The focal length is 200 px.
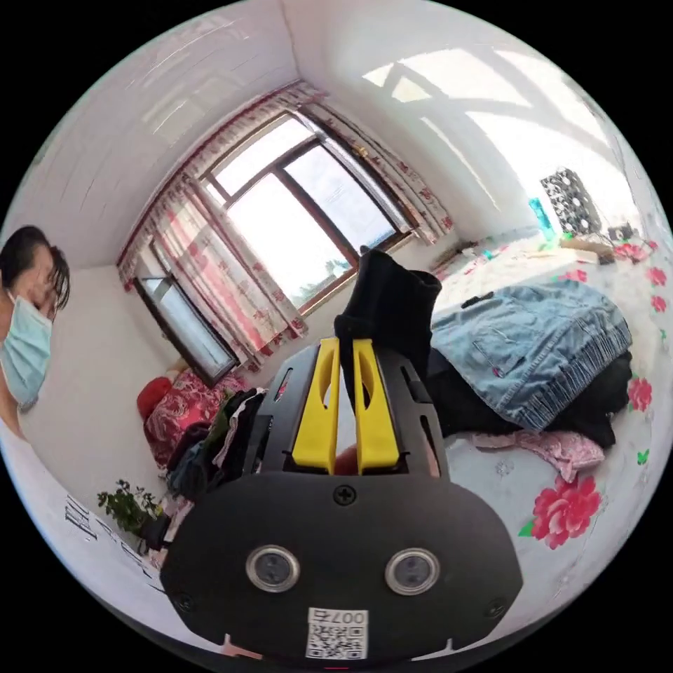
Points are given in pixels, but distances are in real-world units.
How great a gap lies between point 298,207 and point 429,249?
1642 mm

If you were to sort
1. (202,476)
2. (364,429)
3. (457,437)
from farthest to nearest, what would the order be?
(202,476)
(457,437)
(364,429)

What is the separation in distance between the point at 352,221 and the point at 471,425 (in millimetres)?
2437

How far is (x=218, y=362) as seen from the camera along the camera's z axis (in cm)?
221.2

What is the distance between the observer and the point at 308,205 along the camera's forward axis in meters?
2.040

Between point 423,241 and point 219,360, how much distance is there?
2876mm

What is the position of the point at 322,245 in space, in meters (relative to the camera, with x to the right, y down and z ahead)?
(-0.138, -1.161, 2.193)

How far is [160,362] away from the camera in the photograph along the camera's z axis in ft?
6.167

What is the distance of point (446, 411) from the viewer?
18.92 inches

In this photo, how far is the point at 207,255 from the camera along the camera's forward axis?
6.256 ft

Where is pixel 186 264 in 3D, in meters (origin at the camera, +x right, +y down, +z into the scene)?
(-1.837, -0.954, 1.914)

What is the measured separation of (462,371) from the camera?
0.458 meters

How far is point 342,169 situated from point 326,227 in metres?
0.853

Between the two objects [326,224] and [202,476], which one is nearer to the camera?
[202,476]

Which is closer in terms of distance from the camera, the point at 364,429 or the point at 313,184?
the point at 364,429

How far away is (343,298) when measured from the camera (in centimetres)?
209.8

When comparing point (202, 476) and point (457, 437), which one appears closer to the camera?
point (457, 437)

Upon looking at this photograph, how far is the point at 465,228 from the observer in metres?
1.787

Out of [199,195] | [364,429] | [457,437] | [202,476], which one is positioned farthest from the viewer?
[199,195]

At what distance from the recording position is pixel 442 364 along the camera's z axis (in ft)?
1.768

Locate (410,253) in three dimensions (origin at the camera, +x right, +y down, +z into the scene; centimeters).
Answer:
(87.4, -101.3, 202.6)

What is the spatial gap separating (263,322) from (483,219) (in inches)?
105.96
